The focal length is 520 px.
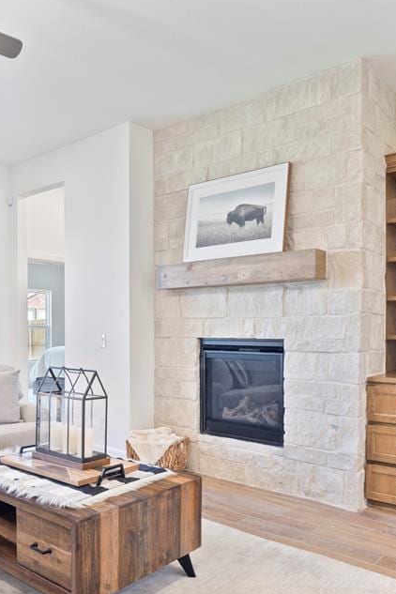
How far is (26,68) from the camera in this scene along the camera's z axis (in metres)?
3.38

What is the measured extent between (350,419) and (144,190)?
8.13ft

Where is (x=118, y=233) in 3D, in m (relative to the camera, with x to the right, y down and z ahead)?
(-0.66, -0.54, 4.35)

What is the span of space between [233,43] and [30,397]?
492 cm

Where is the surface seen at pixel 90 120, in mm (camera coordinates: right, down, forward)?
(-888, -1461, 4286)

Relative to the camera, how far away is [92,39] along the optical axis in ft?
9.96

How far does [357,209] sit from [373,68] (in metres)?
0.95

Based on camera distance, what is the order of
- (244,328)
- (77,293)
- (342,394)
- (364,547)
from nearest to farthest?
(364,547) < (342,394) < (244,328) < (77,293)

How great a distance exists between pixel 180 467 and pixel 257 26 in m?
3.05

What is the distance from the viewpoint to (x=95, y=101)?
12.8 ft

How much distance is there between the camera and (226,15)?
278 cm

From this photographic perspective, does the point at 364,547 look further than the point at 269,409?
No

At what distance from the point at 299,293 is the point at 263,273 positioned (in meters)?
0.28

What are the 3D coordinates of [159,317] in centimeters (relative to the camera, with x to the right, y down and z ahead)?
(-32, 17, 437)

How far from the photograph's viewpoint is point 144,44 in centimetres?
308

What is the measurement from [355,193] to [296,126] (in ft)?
2.27

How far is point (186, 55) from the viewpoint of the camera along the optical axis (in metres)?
3.22

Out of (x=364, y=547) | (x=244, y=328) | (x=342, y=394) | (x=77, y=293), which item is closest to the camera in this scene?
(x=364, y=547)

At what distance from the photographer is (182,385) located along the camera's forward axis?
418 cm

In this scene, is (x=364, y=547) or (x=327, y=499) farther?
(x=327, y=499)

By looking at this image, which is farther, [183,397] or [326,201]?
[183,397]

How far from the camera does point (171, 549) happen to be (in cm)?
222

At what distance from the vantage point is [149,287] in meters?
4.40
